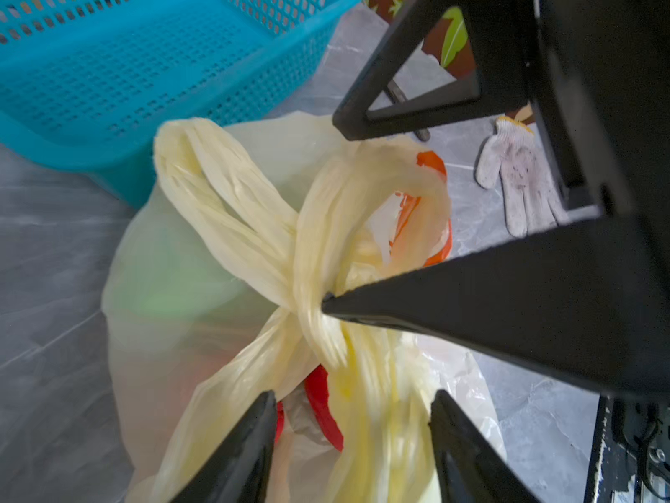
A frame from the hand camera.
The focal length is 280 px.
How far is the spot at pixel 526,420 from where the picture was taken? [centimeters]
Somewhere near 25.9cm.
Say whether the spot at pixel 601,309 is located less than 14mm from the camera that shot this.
no
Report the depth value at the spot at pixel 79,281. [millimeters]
That's 225mm.
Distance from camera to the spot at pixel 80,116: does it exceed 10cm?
yes
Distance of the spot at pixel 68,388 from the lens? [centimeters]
Roughly 19.8cm from the viewpoint.
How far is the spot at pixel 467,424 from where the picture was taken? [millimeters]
About 74mm from the camera.
